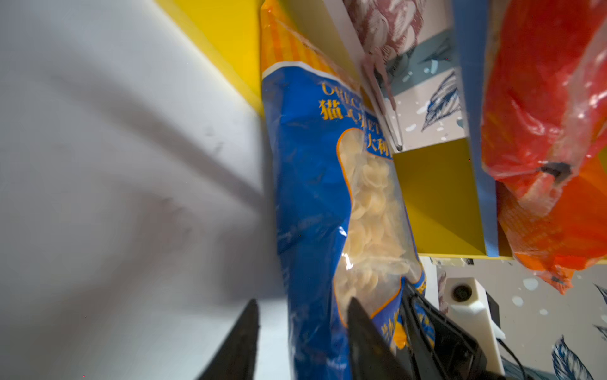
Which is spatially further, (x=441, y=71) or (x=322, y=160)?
(x=441, y=71)

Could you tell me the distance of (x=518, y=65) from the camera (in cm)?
8.0

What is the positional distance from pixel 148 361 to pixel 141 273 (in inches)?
1.49

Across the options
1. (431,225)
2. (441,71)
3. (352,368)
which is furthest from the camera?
(441,71)

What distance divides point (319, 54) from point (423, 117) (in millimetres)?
487

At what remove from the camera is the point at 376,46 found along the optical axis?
442mm

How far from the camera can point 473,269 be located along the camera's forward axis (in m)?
0.725

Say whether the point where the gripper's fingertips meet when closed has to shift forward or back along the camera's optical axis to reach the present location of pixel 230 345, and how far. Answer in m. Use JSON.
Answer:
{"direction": "back", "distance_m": 0.027}

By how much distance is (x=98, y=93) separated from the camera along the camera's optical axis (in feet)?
0.310

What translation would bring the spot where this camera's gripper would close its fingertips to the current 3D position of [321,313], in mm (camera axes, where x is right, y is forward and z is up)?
(9, 7, -7)

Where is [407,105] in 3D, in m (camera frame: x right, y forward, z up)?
(0.266, 0.539, 0.190)

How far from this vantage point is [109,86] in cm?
9.8

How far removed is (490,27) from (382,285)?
146 millimetres

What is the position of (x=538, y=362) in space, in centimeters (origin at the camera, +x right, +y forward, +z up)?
(61.7, 55.4, -43.1)

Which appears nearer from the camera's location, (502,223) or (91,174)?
(91,174)

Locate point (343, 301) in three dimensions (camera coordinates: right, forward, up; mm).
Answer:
(22, 116, -59)

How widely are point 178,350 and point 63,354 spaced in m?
0.044

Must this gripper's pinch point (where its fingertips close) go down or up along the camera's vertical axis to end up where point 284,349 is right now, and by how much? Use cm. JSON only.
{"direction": "down", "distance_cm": 6.6}

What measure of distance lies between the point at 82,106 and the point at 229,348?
109mm

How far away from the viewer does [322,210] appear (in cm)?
12.7

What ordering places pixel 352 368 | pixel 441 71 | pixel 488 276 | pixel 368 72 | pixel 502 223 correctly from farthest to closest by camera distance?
1. pixel 488 276
2. pixel 441 71
3. pixel 368 72
4. pixel 502 223
5. pixel 352 368

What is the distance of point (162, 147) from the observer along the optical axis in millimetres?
113

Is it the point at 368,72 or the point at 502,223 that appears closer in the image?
the point at 502,223

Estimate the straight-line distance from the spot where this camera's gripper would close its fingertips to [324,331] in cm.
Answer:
1.7

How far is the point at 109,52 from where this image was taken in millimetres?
99

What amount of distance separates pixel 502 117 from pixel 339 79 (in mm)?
119

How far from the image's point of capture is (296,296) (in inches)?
4.33
